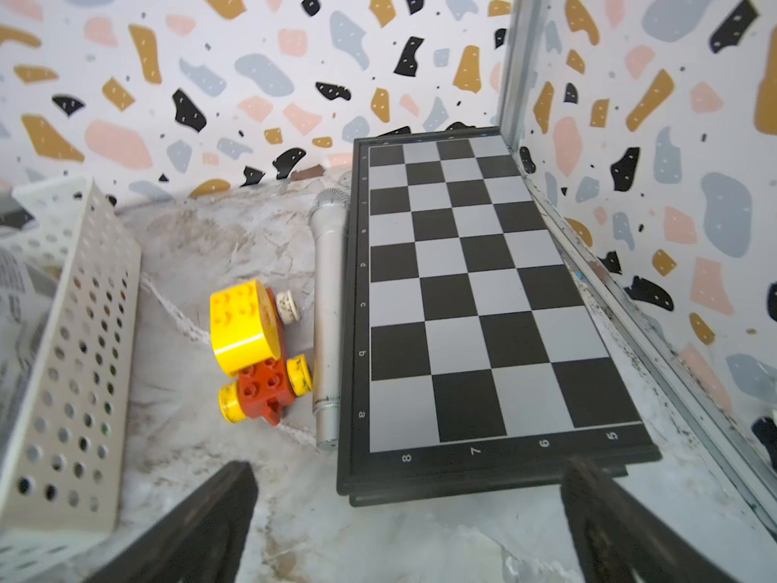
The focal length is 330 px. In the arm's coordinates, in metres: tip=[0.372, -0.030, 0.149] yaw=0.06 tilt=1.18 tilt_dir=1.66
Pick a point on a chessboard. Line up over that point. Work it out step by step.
Chessboard: pixel (482, 385)
Going straight down, the gripper lands at: (425, 538)
Error right in the image ≈ 0.039 m
Error up in the image ≈ 0.071 m
Image right, in the arm's axes = (cos(yaw), sin(yaw)) = (cos(0.06), sin(0.06)) = (0.998, 0.060)
Image up, in the arm's axes = (-sin(yaw), cos(yaw)) = (-0.060, 0.998)
Move = error right * image right + error up * image up = 0.039 * (0.998, 0.060) + 0.071 * (-0.060, 0.998) = (0.035, 0.073) m
Goal = tip + move = (0.372, -0.030) + (0.035, 0.073) = (0.407, 0.043) m
Length of the move = sqrt(0.035^2 + 0.073^2) = 0.081 m
Lined up already (within 0.02 m)? 0.081 >= 0.02, so no
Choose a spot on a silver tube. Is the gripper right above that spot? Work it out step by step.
Silver tube: pixel (330, 207)
Going straight down, the gripper lands at: (425, 538)
Error right in the image ≈ -0.084 m
Error up in the image ≈ 0.238 m
Image right, in the arm's axes = (cos(yaw), sin(yaw)) = (cos(0.06), sin(0.06)) = (0.998, 0.060)
Image up, in the arm's axes = (-sin(yaw), cos(yaw)) = (-0.060, 0.998)
Move = error right * image right + error up * image up = -0.084 * (0.998, 0.060) + 0.238 * (-0.060, 0.998) = (-0.098, 0.232) m
Goal = tip + move = (0.372, -0.030) + (-0.098, 0.232) = (0.274, 0.202) m
Length of the move = sqrt((-0.098)^2 + 0.232^2) = 0.252 m
Lined up (within 0.02 m)? 0.252 >= 0.02, so no
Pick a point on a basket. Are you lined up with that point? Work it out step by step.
Basket: pixel (49, 515)
Going straight down, the gripper lands at: (425, 538)
Error right in the image ≈ -0.189 m
Error up in the image ≈ 0.002 m
Image right, in the arm's axes = (cos(yaw), sin(yaw)) = (cos(0.06), sin(0.06)) = (0.998, 0.060)
Image up, in the arm's axes = (-sin(yaw), cos(yaw)) = (-0.060, 0.998)
Move = error right * image right + error up * image up = -0.189 * (0.998, 0.060) + 0.002 * (-0.060, 0.998) = (-0.189, -0.009) m
Goal = tip + move = (0.372, -0.030) + (-0.189, -0.009) = (0.183, -0.039) m
Length of the move = sqrt((-0.189)^2 + (-0.009)^2) = 0.189 m
Lined up (within 0.02 m)? 0.189 >= 0.02, so no
